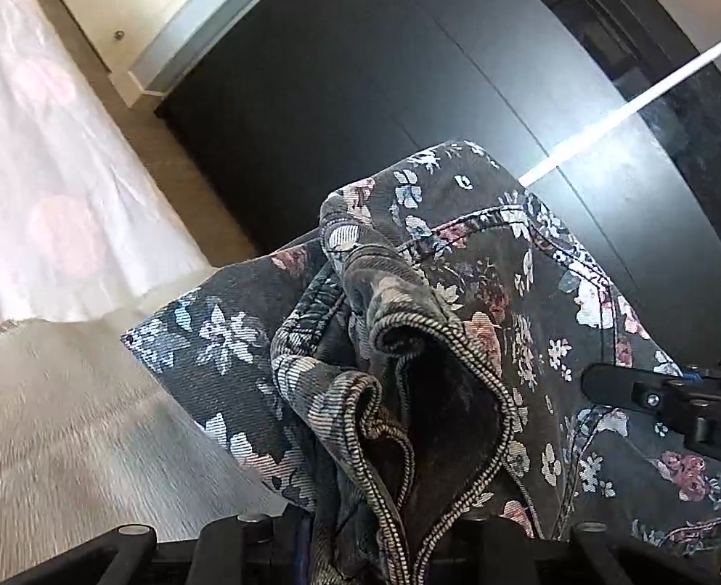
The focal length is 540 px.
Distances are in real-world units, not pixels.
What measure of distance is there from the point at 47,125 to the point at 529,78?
1.04m

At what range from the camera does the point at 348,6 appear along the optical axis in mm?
1199

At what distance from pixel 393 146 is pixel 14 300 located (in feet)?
3.61

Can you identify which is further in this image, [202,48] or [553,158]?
[202,48]

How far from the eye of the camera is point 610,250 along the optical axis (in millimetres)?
1101

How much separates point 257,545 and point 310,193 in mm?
1281

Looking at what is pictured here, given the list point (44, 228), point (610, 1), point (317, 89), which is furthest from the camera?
point (317, 89)

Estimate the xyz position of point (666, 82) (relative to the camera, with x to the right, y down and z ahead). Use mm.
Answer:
(654, -482, 988)

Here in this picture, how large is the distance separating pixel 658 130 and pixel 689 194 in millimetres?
153

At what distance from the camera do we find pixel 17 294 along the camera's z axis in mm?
218

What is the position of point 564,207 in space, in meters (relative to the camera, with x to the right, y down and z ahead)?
(0.442, -0.194, 1.122)

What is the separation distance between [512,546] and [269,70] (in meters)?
1.39

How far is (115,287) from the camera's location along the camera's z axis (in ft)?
0.90

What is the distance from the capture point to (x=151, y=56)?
133.7 centimetres

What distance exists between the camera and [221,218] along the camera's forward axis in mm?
1391

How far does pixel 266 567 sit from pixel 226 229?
134.5 cm

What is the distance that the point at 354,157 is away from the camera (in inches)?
50.17

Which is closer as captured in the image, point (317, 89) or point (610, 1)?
point (610, 1)

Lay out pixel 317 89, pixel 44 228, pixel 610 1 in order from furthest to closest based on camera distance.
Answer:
pixel 317 89 > pixel 610 1 > pixel 44 228

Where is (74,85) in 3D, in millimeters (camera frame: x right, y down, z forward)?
(-221, -170, 363)

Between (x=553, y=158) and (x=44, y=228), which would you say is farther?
(x=553, y=158)

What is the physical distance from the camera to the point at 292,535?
10.1cm

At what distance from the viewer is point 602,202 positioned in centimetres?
108.9
